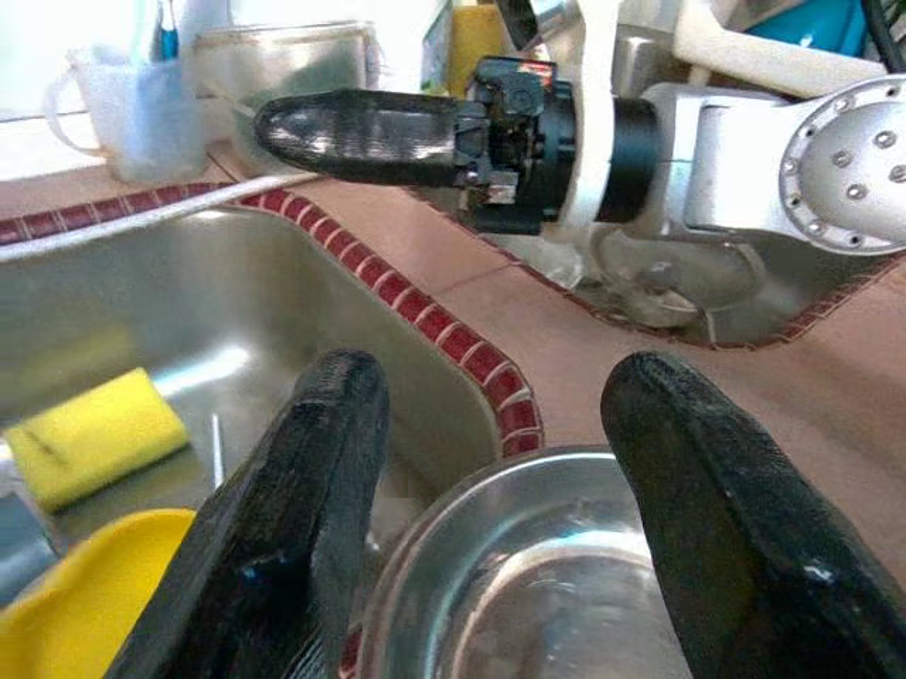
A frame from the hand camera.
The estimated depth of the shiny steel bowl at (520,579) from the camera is 18.7 centimeters.
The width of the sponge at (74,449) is 6.3 centimeters.
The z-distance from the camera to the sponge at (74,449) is 37.1 centimeters.
